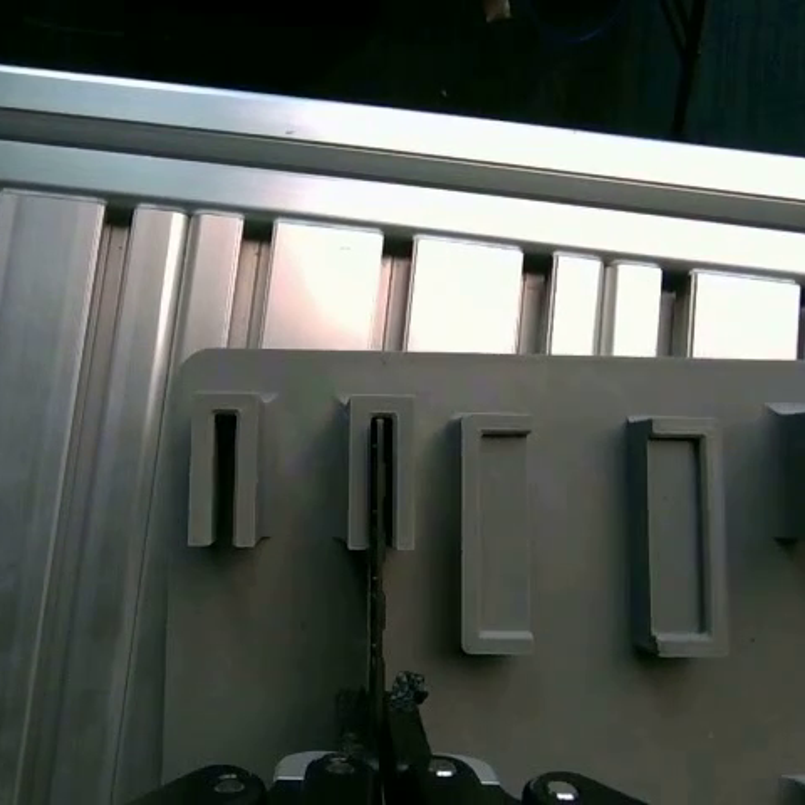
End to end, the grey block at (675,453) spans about 6 cm.
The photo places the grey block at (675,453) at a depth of 17 cm.
